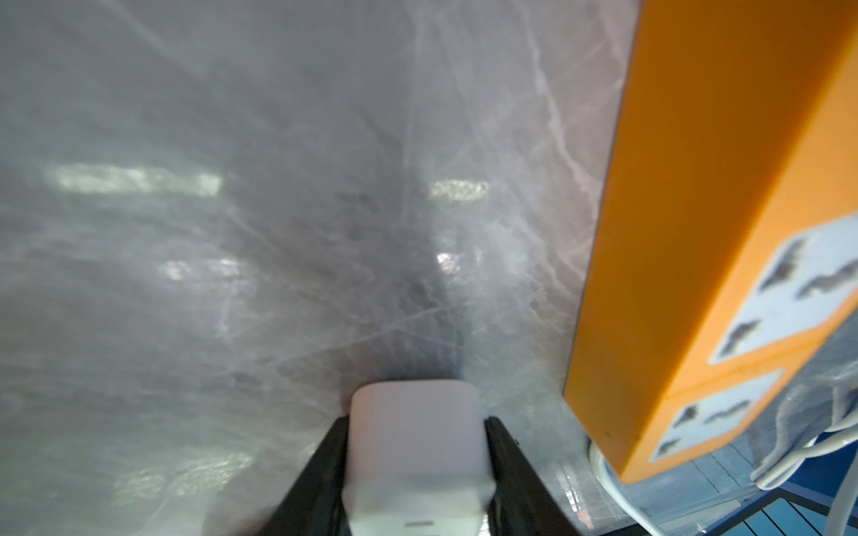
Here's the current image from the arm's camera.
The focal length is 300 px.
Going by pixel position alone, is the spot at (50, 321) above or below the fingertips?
Above.

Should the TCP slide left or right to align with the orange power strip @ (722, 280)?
Right.

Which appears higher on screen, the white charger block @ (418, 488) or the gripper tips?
The gripper tips.

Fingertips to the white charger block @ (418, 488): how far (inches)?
0.8 inches.

